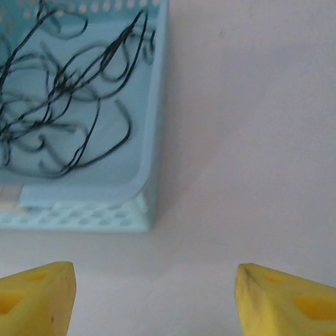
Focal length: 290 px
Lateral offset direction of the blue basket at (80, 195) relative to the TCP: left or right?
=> Relative to my fingers, the blue basket at (80, 195) is on my left.
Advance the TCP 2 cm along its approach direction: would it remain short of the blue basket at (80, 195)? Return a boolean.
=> true
